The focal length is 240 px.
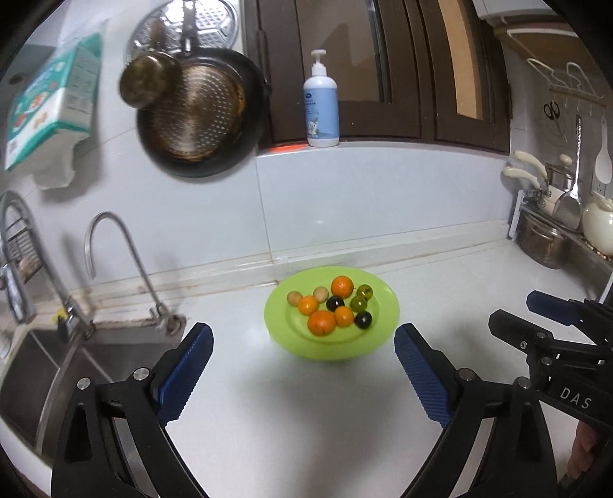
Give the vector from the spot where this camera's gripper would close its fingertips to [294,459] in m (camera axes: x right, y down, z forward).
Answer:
(-0.010, 0.181, 0.055)

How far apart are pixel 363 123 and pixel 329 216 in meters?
0.21

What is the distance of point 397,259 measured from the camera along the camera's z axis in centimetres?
49.4

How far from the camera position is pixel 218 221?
402 millimetres

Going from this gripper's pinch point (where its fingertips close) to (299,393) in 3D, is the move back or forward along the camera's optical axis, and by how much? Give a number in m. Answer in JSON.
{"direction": "forward", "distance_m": 0.132}

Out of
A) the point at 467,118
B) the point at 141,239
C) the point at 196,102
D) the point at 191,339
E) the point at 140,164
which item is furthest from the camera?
the point at 467,118

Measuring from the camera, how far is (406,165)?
402 mm

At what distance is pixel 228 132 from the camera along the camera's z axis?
0.29m

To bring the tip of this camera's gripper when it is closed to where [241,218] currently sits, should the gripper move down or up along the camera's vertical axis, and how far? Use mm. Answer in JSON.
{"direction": "up", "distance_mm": 109}

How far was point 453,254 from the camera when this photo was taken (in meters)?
0.50

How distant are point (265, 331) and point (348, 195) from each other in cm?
27.9

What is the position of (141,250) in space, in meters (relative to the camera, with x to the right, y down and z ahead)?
(-0.332, -0.019, 0.398)

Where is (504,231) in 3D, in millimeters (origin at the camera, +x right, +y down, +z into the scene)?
(616, -87, 522)

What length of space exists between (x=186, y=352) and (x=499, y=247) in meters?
0.74

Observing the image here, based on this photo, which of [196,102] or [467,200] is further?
[467,200]

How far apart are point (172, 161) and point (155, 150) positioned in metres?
0.04

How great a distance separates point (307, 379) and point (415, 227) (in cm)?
38.9

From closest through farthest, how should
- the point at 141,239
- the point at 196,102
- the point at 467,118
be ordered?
the point at 196,102, the point at 141,239, the point at 467,118

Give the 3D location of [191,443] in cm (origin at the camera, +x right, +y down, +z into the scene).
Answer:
(-13.6, 22.3, 19.6)

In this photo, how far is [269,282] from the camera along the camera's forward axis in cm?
46.8

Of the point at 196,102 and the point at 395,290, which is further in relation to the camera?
the point at 395,290

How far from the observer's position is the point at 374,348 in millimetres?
289

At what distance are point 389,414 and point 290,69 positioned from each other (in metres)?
0.56

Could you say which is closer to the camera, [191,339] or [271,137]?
[191,339]

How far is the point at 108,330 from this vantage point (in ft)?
1.25

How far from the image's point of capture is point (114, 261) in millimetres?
395

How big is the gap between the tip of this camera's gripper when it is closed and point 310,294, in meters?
0.29
